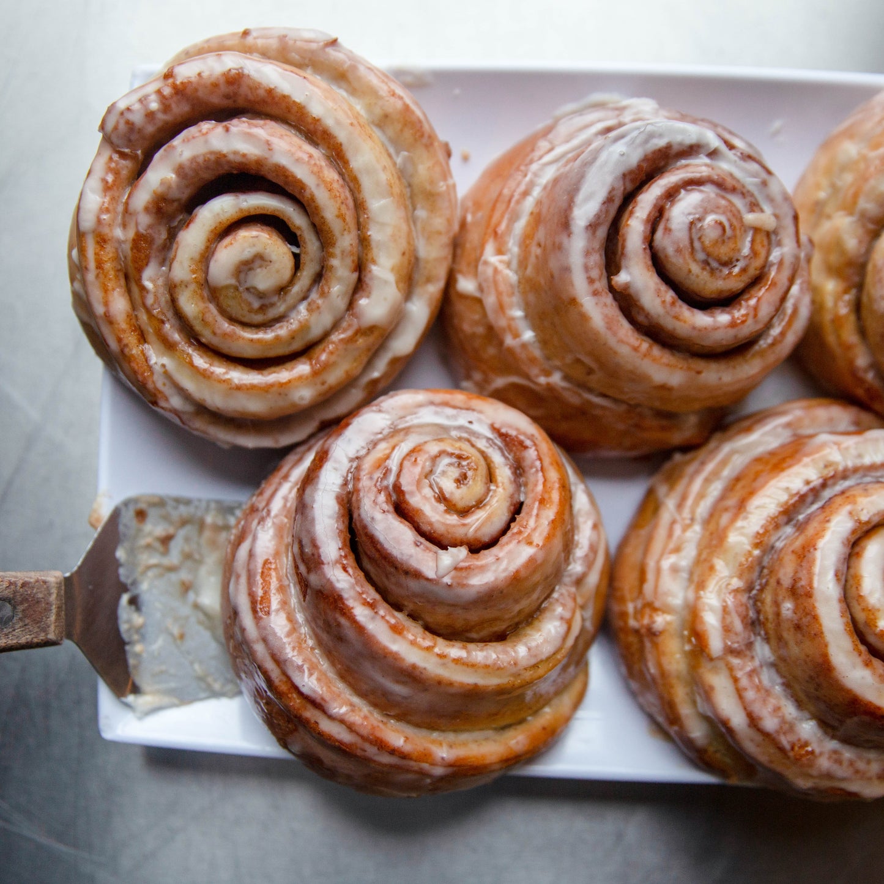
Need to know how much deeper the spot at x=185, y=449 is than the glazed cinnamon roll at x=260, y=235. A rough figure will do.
Approximately 55 millimetres.

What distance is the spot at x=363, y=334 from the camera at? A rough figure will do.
That's 331 millimetres.

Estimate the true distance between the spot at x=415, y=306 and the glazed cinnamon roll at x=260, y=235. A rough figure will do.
roughly 56 millimetres

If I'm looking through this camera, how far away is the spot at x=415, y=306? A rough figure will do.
344 millimetres, roughly.

